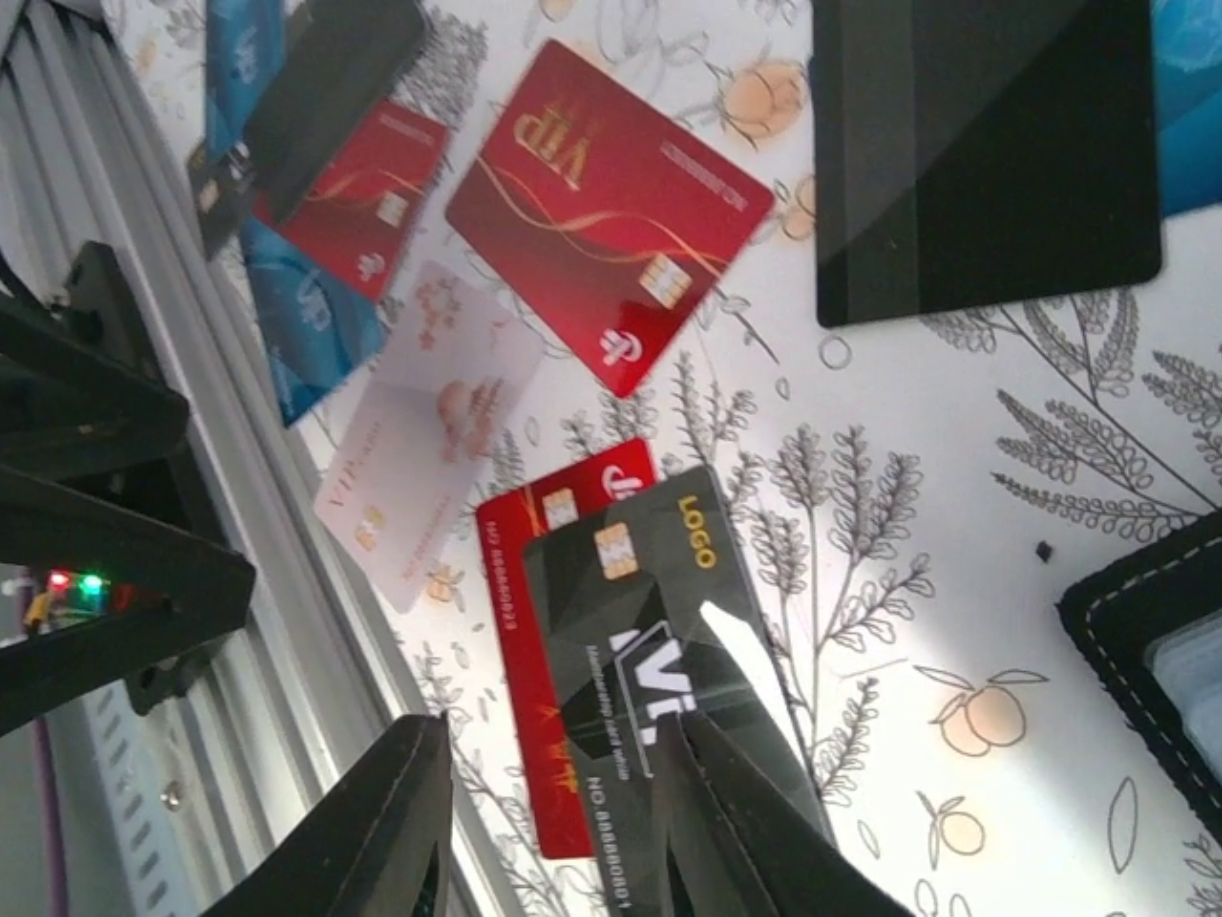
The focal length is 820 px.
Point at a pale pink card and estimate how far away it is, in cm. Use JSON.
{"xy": [461, 358], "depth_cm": 21.9}
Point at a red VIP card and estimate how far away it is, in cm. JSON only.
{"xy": [606, 211], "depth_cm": 19.2}
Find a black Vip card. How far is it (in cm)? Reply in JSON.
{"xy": [634, 574], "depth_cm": 17.9}
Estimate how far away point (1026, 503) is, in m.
0.133
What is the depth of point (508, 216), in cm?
21.2
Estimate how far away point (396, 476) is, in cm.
23.2
